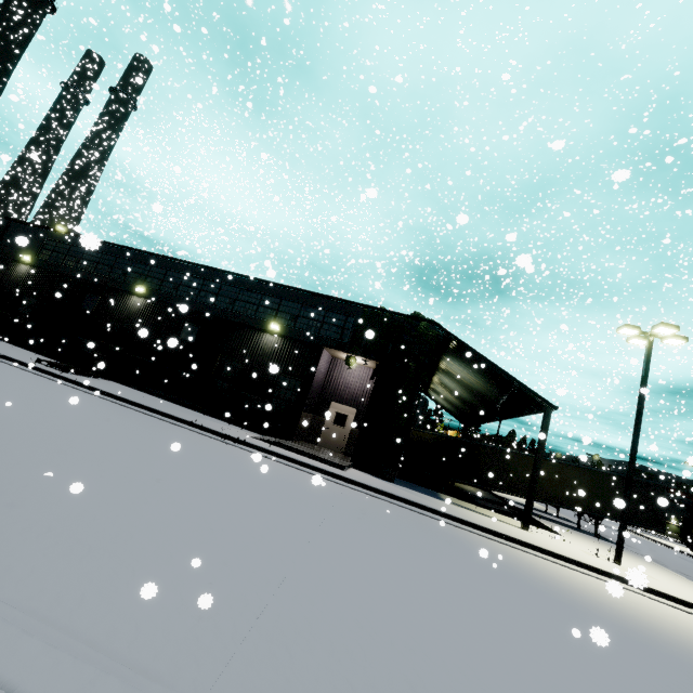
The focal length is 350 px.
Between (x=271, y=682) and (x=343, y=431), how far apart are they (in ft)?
52.5

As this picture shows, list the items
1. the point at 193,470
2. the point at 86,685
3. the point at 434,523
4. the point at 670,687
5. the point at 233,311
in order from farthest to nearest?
the point at 233,311 → the point at 434,523 → the point at 193,470 → the point at 670,687 → the point at 86,685

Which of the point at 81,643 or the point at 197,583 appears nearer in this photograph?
the point at 81,643

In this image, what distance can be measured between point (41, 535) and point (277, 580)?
284 cm

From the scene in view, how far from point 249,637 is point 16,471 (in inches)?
183

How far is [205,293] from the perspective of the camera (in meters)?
20.2

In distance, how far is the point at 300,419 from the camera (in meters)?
17.3

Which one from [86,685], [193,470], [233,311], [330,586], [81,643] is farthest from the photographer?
[233,311]

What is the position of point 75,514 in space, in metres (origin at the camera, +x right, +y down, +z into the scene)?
(-3.65, 2.27, 4.66)

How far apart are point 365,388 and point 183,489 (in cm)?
1294

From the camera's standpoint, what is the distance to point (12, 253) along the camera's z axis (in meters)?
23.4

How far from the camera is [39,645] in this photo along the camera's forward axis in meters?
2.28

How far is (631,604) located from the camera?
940cm

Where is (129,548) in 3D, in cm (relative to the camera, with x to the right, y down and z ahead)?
(-269, 250, 429)

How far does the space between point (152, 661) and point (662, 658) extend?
875cm

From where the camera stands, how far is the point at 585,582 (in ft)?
33.5

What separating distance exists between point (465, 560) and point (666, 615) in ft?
20.7

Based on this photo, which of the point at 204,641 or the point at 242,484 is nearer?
the point at 204,641

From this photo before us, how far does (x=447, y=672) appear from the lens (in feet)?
12.8

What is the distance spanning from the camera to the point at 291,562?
17.5 feet

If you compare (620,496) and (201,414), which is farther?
(620,496)

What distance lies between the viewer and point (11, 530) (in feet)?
12.8

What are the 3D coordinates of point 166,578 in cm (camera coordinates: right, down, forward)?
(-205, 264, 393)
